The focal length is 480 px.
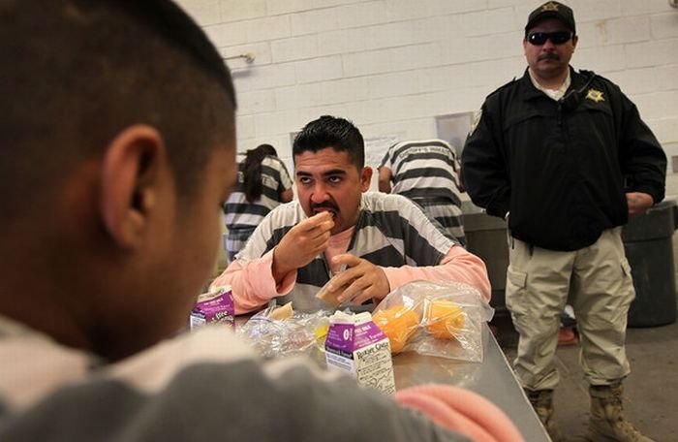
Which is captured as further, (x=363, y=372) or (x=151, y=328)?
(x=363, y=372)

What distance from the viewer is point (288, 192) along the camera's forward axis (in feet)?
9.48

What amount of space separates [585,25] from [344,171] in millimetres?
2654

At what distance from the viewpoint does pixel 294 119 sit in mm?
3656

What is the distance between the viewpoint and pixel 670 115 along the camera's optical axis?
318 centimetres

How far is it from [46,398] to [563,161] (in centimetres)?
192

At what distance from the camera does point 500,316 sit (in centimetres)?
329

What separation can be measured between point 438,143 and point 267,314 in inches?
78.5

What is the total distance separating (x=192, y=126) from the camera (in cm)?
35

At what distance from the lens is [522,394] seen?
2.38 feet

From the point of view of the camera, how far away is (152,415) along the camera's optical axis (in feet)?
0.83

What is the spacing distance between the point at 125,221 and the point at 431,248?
122 cm

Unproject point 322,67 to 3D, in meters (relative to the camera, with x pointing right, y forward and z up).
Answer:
(-0.13, 3.56, 1.15)

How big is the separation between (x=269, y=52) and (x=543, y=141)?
7.94 ft

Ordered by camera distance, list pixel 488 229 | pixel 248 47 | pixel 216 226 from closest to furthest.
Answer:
pixel 216 226 < pixel 488 229 < pixel 248 47

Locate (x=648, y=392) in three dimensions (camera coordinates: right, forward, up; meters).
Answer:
(1.40, 2.14, -0.77)

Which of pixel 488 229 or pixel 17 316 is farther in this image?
pixel 488 229

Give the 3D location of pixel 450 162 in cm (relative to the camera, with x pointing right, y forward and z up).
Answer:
(66, 281, 35)

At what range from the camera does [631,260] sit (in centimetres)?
274

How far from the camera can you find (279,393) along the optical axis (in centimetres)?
28

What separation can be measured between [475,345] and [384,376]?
0.75ft

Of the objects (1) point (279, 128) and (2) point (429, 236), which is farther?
(1) point (279, 128)

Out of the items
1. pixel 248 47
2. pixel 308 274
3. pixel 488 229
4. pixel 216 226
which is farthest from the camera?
pixel 248 47
